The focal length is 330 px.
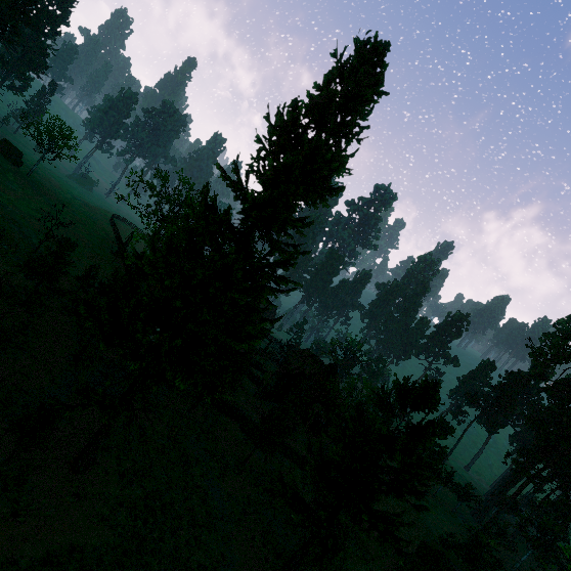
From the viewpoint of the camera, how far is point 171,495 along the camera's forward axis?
1825 cm

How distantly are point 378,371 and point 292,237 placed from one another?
6835cm

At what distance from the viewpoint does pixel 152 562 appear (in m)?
14.7

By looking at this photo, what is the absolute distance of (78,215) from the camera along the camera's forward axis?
179 ft

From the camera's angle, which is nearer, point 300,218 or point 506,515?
point 300,218

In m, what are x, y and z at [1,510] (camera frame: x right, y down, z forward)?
(-11.58, 9.12, 12.27)

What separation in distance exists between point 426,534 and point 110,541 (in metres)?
36.1

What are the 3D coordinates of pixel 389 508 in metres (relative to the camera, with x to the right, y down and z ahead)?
(11.62, 25.29, 36.68)

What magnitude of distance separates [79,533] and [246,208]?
52.9 feet

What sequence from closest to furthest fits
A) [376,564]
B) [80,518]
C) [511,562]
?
[80,518] → [376,564] → [511,562]

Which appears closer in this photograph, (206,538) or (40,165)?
(206,538)

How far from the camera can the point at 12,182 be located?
4237cm

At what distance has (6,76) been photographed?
228 ft

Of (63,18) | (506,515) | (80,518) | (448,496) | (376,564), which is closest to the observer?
(80,518)

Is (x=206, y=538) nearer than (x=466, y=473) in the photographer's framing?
Yes

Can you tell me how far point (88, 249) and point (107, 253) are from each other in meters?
3.98

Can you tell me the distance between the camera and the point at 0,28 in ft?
192

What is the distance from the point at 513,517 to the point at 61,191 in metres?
112

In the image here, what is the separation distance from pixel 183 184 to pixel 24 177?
24.0 meters

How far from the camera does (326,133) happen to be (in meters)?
14.4

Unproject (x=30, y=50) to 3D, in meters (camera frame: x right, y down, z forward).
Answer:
(-53.43, -48.79, 67.72)

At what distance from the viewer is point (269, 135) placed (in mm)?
15780

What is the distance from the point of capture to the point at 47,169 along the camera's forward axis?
73655 mm
